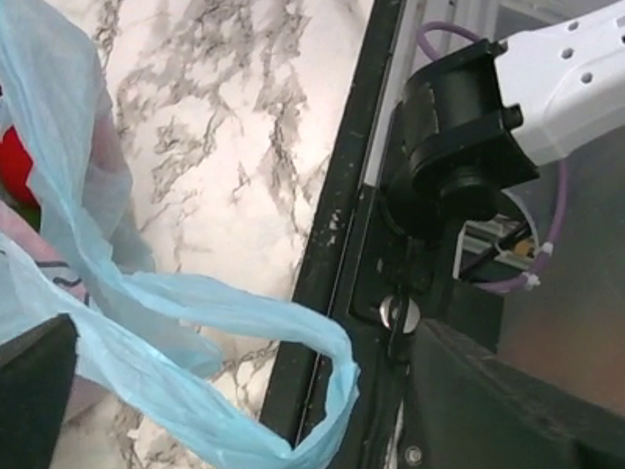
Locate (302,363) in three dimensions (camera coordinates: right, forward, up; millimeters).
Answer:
(-7, 414, -88)

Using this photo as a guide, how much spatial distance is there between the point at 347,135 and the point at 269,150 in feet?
0.23

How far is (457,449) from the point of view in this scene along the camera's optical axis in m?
0.12

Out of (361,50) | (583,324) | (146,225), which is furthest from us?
(361,50)

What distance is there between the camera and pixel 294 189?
0.47 m

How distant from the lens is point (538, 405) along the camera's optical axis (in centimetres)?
9.4

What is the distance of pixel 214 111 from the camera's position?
18.86 inches

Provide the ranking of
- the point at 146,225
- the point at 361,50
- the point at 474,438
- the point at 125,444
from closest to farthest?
the point at 474,438 < the point at 125,444 < the point at 146,225 < the point at 361,50

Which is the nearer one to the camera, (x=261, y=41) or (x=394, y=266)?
(x=394, y=266)

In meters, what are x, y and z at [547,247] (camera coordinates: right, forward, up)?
(0.183, 0.492, -0.011)

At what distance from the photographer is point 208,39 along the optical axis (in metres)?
0.51

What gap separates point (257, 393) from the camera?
1.301ft

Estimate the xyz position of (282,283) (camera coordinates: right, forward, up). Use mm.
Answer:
(-22, 434, -35)

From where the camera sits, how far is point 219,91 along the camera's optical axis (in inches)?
19.25

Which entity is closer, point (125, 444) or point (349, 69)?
point (125, 444)

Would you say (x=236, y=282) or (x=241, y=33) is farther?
(x=241, y=33)

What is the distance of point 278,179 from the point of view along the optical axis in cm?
46.9

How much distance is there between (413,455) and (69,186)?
0.912 feet

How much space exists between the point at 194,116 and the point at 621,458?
43.8 centimetres

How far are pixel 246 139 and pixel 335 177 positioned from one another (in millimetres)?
75

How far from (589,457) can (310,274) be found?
37.4 centimetres

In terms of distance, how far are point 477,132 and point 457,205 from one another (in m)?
0.05

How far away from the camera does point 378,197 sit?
18.74 inches
